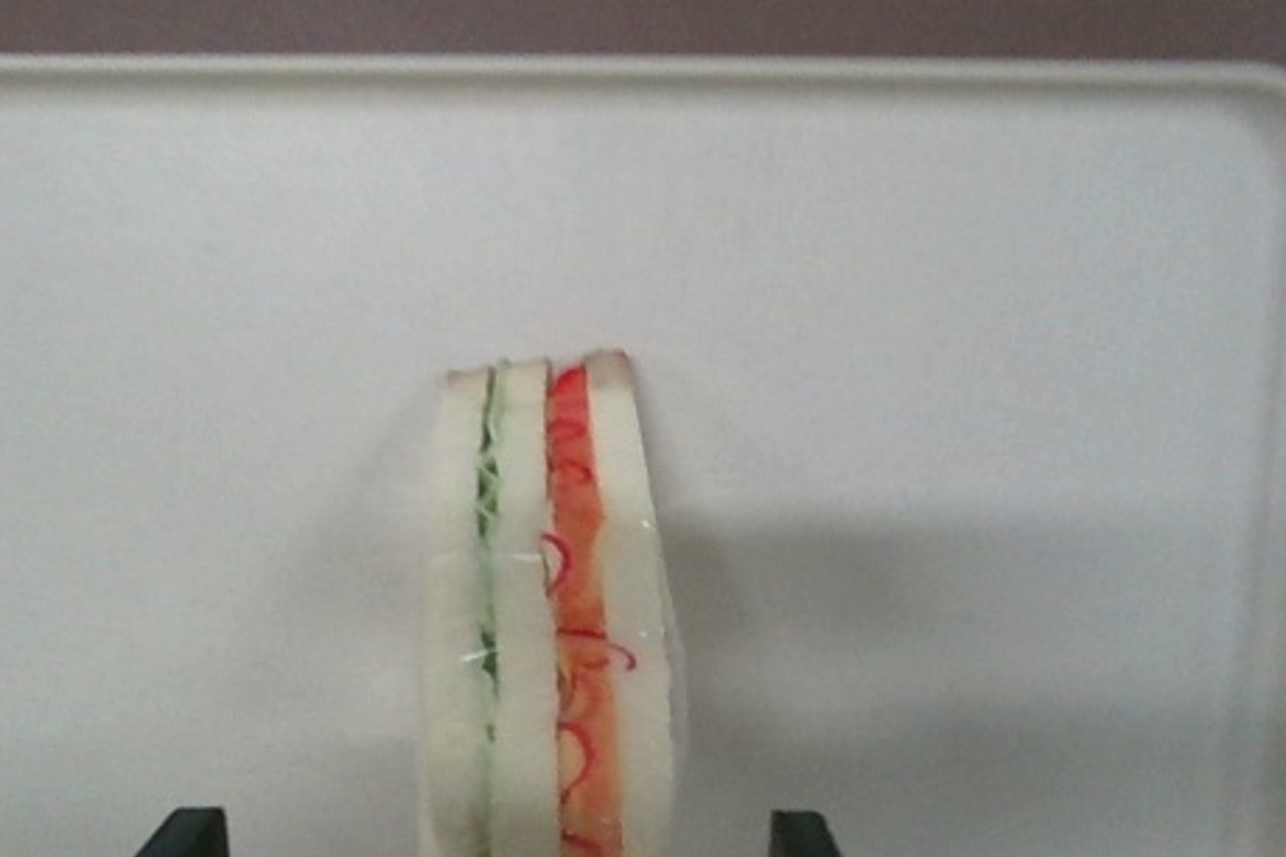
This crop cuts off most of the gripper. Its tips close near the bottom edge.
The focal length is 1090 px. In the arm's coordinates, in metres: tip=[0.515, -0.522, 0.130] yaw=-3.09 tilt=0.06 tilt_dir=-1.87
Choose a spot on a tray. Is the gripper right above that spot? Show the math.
Tray: pixel (105, 368)
Where the gripper would land: (518, 738)
Error right in the image ≈ -0.106 m
Error up in the image ≈ 0.073 m
Image right, in the arm's axes = (cos(yaw), sin(yaw)) = (cos(-3.09), sin(-3.09)) = (-0.999, -0.052)
Image up, in the arm's axes = (-sin(yaw), cos(yaw)) = (0.052, -0.999)
Move = error right * image right + error up * image up = -0.106 * (-0.999, -0.052) + 0.073 * (0.052, -0.999) = (0.110, -0.067) m
Target = tip + move = (0.515, -0.522) + (0.110, -0.067) = (0.625, -0.589) m
Length of the move = sqrt(0.110^2 + (-0.067)^2) = 0.129 m
Lined up (within 0.02 m)? 0.129 >= 0.02, so no
